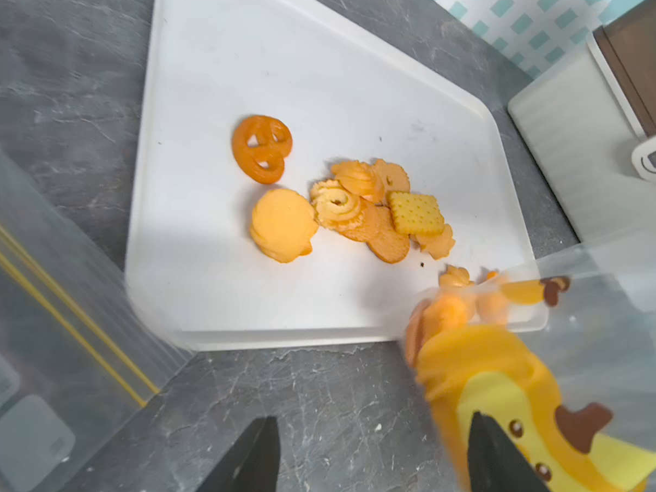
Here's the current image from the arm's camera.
Which of pixel (x=420, y=444) and pixel (x=135, y=346) is at the greater distance from the camera? Format: JSON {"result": "pixel (x=420, y=444)"}
How far does pixel (x=90, y=278) lie from the point of view of this shot? Use centimeters. Format: JSON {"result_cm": 17.3}
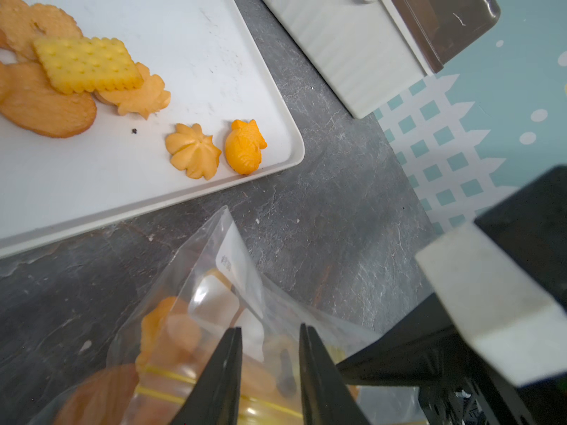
Which of pixel (x=358, y=152) and pixel (x=241, y=103) is at the greater distance from the camera? Format: JSON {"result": "pixel (x=358, y=152)"}
How far does pixel (x=85, y=63) lie from the point of view of this shot? Use centimeters. Format: JSON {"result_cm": 12.7}
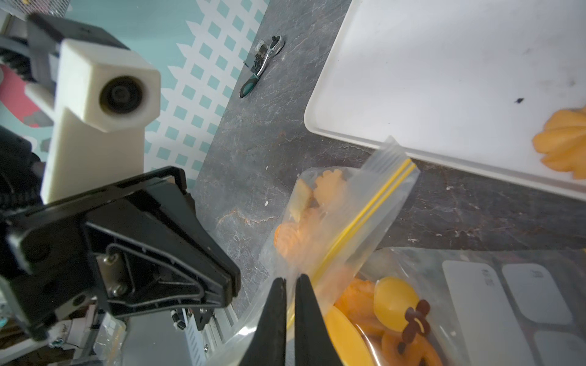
Which of pixel (x=199, y=299) and pixel (x=374, y=337) is at the greater distance from the camera? Format: JSON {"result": "pixel (x=374, y=337)"}
How far does pixel (x=523, y=61) lie from the point of view of this shot? Use centimeters. Format: JSON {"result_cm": 15.0}
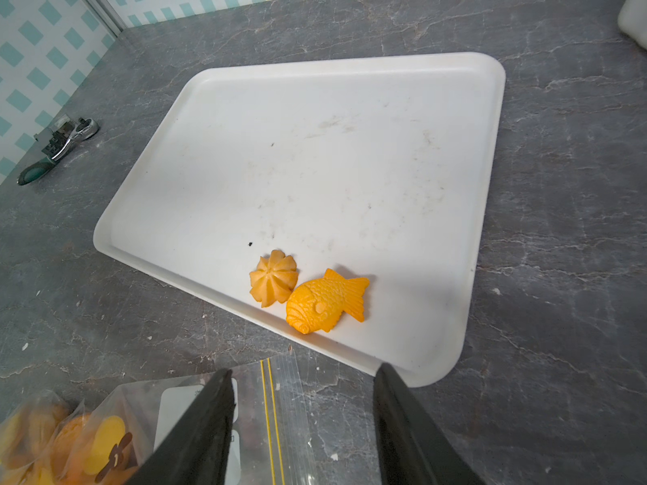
Which of pixel (x=39, y=127) and pixel (x=108, y=249) is at the greater distance from the camera? Format: JSON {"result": "pixel (x=39, y=127)"}
How far does pixel (x=162, y=134) lie from the point of view of this shot? Use centimeters. Format: JSON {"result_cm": 34.9}
